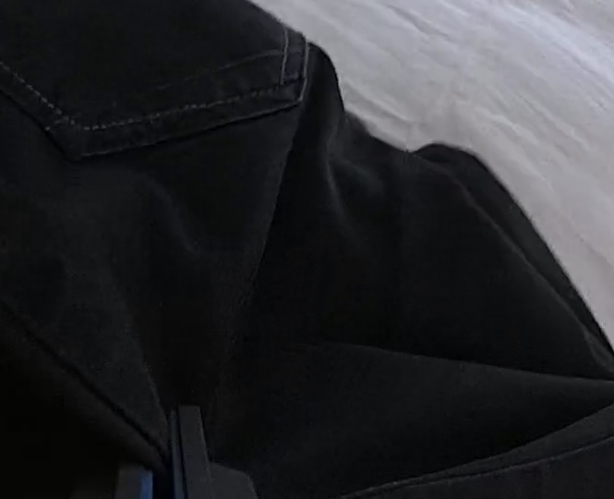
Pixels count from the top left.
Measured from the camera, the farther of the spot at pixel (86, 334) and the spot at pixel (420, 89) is the spot at pixel (420, 89).
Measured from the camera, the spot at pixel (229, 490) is 8.8 cm away.
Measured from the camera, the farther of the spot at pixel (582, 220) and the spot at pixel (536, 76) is the spot at pixel (536, 76).
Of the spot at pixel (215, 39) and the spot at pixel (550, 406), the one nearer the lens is the spot at pixel (550, 406).
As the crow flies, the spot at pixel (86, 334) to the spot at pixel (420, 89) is 19.5 cm.
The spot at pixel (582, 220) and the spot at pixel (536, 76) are 8.8 cm apart.
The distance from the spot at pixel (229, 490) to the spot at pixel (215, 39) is 16.5 cm.
